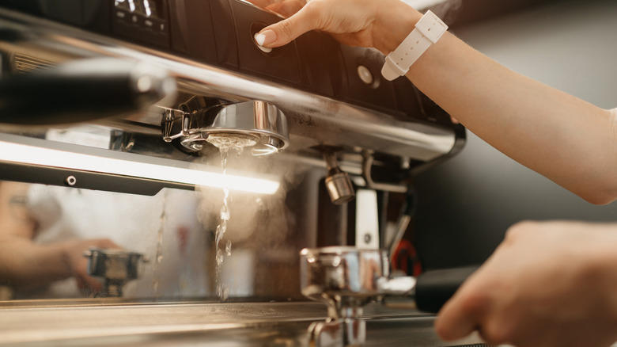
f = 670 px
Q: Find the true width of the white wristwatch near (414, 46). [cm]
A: Something like 1.9 cm.
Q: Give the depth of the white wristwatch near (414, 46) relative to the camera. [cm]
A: I'd say 55.4 cm.
